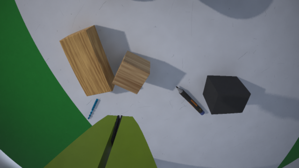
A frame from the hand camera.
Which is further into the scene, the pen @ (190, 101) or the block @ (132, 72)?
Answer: The pen.
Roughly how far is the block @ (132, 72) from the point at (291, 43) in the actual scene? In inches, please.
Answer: 12.6 inches.
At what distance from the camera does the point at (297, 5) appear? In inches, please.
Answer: 6.2 inches.
